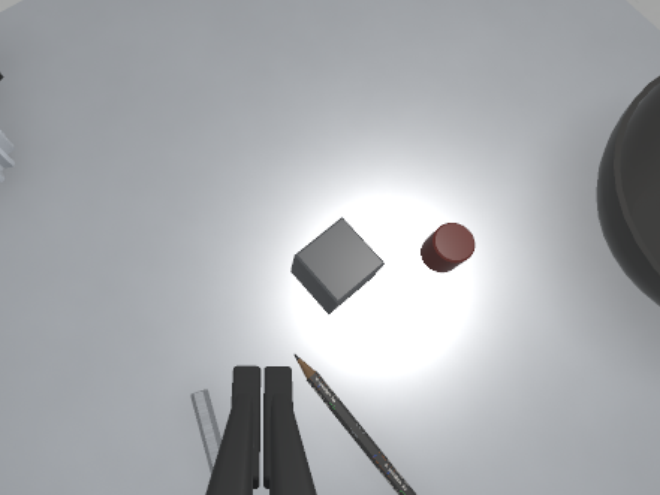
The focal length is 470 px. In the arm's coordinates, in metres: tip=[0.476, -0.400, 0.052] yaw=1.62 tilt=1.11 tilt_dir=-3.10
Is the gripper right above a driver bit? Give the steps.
Driver bit: pixel (207, 425)
Going straight down, the gripper lands at: (261, 387)
Error right in the picture ~ -0.027 m
Error up in the picture ~ -0.018 m
Picture right, in the arm's axes = (cos(yaw), sin(yaw)) = (cos(1.62), sin(1.62)) = (-0.049, 0.999)
Picture up, in the arm's axes = (-sin(yaw), cos(yaw)) = (-0.999, -0.049)
Move = error right * picture right + error up * picture up = -0.027 * (-0.049, 0.999) + (-0.018) * (-0.999, -0.049) = (0.019, -0.026) m
Target = tip + move = (0.476, -0.400) + (0.019, -0.026) = (0.495, -0.426) m
Length of the move = sqrt(0.019**2 + (-0.026)**2) = 0.032 m
Lined up (within 0.02 m)? 0.032 >= 0.02, so no
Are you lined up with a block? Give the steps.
Block: pixel (335, 265)
Going straight down, the gripper lands at: (261, 387)
Error right in the picture ~ 0.035 m
Error up in the picture ~ 0.056 m
Picture right, in the arm's axes = (cos(yaw), sin(yaw)) = (cos(1.62), sin(1.62)) = (-0.049, 0.999)
Picture up, in the arm's axes = (-sin(yaw), cos(yaw)) = (-0.999, -0.049)
Move = error right * picture right + error up * picture up = 0.035 * (-0.049, 0.999) + 0.056 * (-0.999, -0.049) = (-0.058, 0.032) m
Target = tip + move = (0.476, -0.400) + (-0.058, 0.032) = (0.418, -0.368) m
Length of the move = sqrt((-0.058)**2 + 0.032**2) = 0.066 m
Lined up (within 0.02 m)? 0.066 >= 0.02, so no
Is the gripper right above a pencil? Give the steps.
Pencil: pixel (364, 441)
Going straight down, the gripper lands at: (261, 387)
Error right in the picture ~ 0.050 m
Error up in the picture ~ -0.025 m
Picture right, in the arm's axes = (cos(yaw), sin(yaw)) = (cos(1.62), sin(1.62)) = (-0.049, 0.999)
Picture up, in the arm's axes = (-sin(yaw), cos(yaw)) = (-0.999, -0.049)
Move = error right * picture right + error up * picture up = 0.050 * (-0.049, 0.999) + (-0.025) * (-0.999, -0.049) = (0.023, 0.051) m
Target = tip + move = (0.476, -0.400) + (0.023, 0.051) = (0.499, -0.349) m
Length of the move = sqrt(0.023**2 + 0.051**2) = 0.056 m
Lined up (within 0.02 m)? 0.056 >= 0.02, so no
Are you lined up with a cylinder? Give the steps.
Cylinder: pixel (448, 247)
Going straight down, the gripper lands at: (261, 387)
Error right in the picture ~ 0.095 m
Error up in the picture ~ 0.070 m
Picture right, in the arm's axes = (cos(yaw), sin(yaw)) = (cos(1.62), sin(1.62)) = (-0.049, 0.999)
Picture up, in the arm's axes = (-sin(yaw), cos(yaw)) = (-0.999, -0.049)
Move = error right * picture right + error up * picture up = 0.095 * (-0.049, 0.999) + 0.070 * (-0.999, -0.049) = (-0.075, 0.091) m
Target = tip + move = (0.476, -0.400) + (-0.075, 0.091) = (0.401, -0.309) m
Length of the move = sqrt((-0.075)**2 + 0.091**2) = 0.118 m
Lined up (within 0.02 m)? 0.118 >= 0.02, so no
